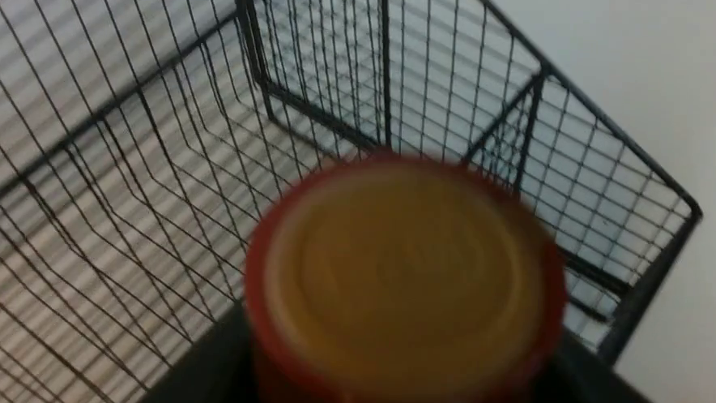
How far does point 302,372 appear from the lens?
7.4cm

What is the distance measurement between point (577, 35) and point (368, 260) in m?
0.486

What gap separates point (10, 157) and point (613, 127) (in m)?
0.296

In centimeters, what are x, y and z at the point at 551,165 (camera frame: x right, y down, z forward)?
(12.2, -2.3, 45.9)

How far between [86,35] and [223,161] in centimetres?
11.5

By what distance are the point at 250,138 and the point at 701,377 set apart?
29.5 cm

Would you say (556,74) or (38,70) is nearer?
(556,74)

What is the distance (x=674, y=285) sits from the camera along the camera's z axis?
16.04 inches

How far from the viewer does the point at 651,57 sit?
19.93 inches

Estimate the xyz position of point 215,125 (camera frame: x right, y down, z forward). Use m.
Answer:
(-0.093, -0.050, 0.479)

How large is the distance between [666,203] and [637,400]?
386mm

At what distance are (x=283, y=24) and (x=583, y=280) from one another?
0.268 metres

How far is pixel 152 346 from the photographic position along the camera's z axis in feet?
1.269

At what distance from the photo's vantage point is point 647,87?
49.0 centimetres

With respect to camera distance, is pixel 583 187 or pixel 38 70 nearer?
pixel 38 70

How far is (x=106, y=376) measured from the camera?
1.238 feet

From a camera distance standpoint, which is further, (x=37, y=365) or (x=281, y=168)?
(x=281, y=168)

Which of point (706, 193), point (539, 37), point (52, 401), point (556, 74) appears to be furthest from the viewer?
point (539, 37)

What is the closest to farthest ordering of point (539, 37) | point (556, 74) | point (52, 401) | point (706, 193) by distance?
point (556, 74)
point (52, 401)
point (706, 193)
point (539, 37)

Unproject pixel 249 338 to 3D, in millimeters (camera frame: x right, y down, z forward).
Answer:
(-15, 19, 102)

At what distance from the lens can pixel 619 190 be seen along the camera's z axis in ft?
1.462

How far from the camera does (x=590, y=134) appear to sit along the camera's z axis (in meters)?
0.472

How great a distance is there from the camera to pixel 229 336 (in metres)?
0.103
